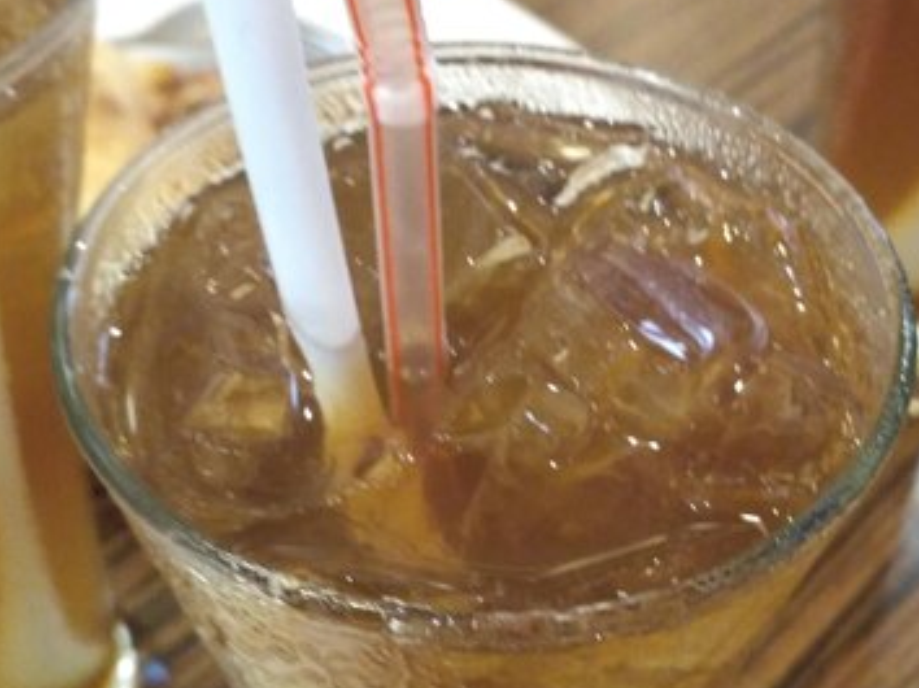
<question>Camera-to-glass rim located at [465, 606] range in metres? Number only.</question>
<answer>0.242</answer>
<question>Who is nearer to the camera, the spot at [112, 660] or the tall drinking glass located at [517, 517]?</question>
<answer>tall drinking glass located at [517, 517]</answer>
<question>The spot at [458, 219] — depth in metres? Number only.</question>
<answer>0.299</answer>
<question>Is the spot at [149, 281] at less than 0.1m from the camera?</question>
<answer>No.</answer>
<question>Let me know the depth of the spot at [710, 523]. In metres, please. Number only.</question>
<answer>0.261</answer>
